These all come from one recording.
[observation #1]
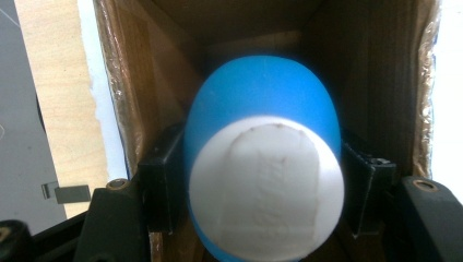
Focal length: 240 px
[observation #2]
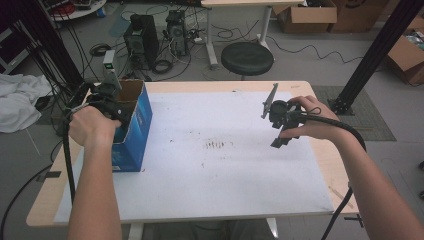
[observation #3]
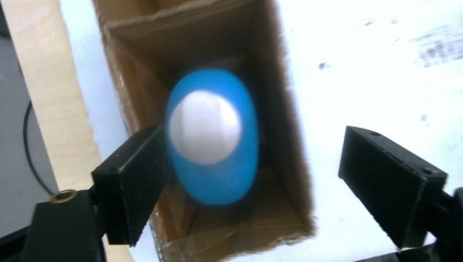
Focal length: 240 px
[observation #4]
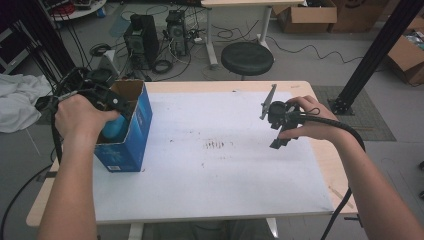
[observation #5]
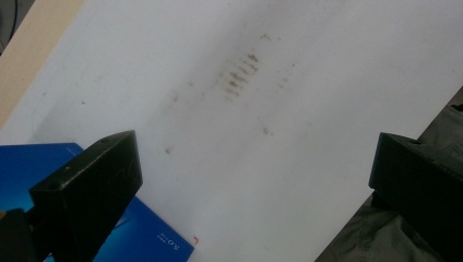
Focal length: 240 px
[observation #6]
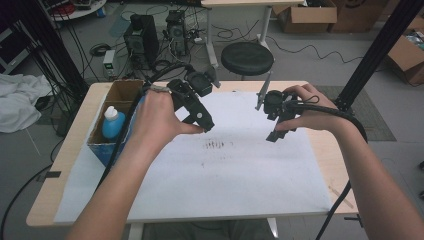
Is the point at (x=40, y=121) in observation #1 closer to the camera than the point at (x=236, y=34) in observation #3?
no
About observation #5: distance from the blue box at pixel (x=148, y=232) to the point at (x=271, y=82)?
257 millimeters
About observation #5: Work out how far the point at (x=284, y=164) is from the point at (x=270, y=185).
35 millimeters
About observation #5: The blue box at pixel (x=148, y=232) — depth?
303 millimeters
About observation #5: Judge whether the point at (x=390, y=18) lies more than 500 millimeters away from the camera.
no
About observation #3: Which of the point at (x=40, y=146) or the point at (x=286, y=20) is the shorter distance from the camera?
the point at (x=286, y=20)
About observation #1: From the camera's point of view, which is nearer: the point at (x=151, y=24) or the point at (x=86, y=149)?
the point at (x=151, y=24)
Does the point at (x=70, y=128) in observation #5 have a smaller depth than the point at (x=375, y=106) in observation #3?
no
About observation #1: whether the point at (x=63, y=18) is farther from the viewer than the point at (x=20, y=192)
no
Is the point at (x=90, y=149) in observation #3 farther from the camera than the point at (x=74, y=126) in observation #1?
yes
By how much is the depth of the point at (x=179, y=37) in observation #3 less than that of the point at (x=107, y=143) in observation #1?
78 millimeters
